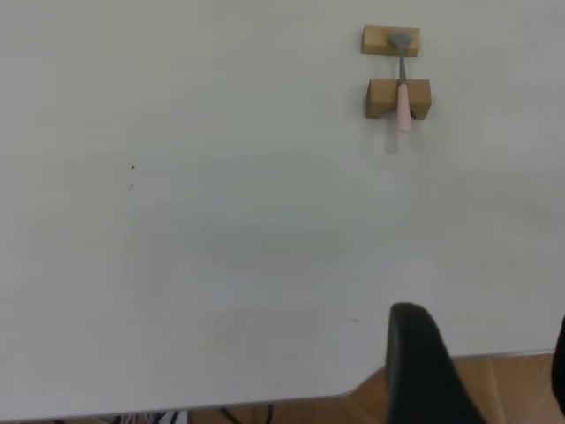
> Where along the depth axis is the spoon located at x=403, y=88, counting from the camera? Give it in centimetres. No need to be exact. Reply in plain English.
Roughly 51cm.
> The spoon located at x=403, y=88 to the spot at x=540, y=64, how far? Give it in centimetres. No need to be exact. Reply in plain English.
Roughly 18cm.
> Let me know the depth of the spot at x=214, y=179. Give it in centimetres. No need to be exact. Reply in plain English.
Approximately 52cm.
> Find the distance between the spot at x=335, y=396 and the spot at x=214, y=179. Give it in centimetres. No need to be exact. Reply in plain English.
Somewhere around 23cm.
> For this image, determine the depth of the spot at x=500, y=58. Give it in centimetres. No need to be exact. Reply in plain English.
58cm.
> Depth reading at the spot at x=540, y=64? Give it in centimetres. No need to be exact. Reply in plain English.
Its depth is about 58cm.
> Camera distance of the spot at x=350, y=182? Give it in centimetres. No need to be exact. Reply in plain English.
Somewhere near 52cm.
